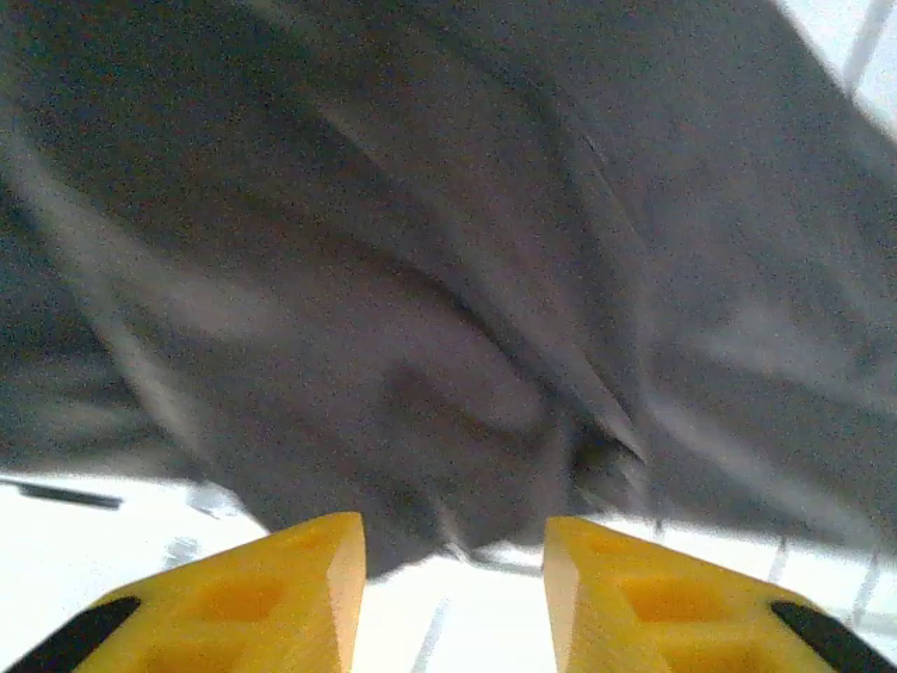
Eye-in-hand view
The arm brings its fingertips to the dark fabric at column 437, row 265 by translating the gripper 5 mm to the left, 14 mm up and 103 mm forward.
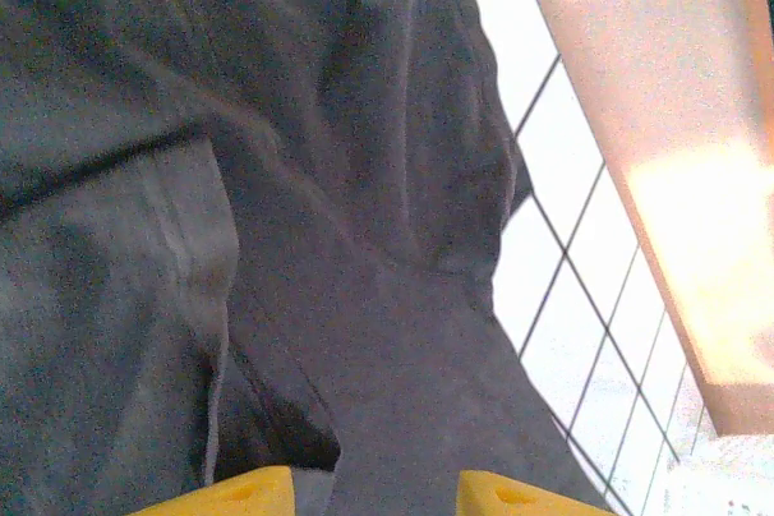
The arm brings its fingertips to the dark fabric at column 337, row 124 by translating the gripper 16 mm to the left, 46 mm up and 173 mm forward.
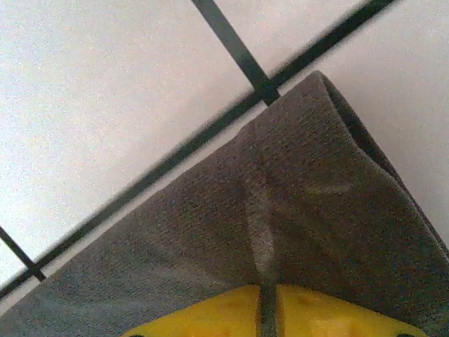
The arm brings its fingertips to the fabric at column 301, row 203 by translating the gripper 7 mm to the right, 31 mm up and 1 mm forward.
